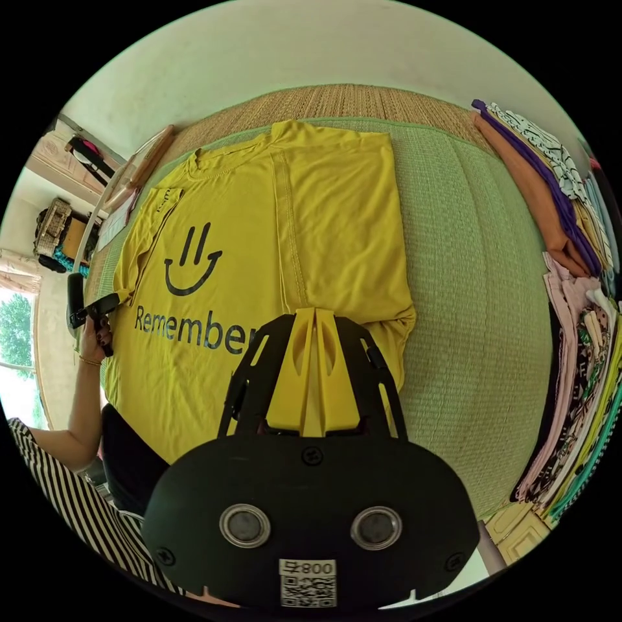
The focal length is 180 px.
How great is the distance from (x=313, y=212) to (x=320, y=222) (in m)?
0.023

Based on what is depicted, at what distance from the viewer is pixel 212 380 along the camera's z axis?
0.261 m

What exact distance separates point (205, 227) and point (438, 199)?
0.449 meters

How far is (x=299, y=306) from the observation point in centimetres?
24.1

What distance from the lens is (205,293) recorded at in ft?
0.944

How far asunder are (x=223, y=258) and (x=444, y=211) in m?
0.394

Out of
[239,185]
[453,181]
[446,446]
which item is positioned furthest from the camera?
[239,185]

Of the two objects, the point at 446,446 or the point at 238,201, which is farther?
the point at 238,201

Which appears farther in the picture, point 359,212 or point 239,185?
point 239,185

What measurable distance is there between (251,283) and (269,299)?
0.141ft

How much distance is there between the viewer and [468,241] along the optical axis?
0.219 metres

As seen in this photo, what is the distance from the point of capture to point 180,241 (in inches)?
12.68

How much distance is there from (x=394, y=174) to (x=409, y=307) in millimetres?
241

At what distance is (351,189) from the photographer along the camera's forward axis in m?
0.251

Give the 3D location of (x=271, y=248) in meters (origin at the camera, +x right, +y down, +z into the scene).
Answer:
(-0.067, -0.105, 0.269)

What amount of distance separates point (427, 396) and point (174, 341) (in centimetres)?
43.7

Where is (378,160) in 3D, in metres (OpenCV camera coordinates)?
(0.118, -0.284, 0.248)

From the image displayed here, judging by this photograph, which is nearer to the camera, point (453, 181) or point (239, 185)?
point (453, 181)

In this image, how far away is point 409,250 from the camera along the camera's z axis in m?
0.241

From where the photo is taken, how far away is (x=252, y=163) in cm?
31.6

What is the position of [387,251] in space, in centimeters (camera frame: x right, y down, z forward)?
(10.0, -8.9, 23.0)

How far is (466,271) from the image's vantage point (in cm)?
21.7

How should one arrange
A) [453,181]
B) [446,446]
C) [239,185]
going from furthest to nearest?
[239,185]
[453,181]
[446,446]
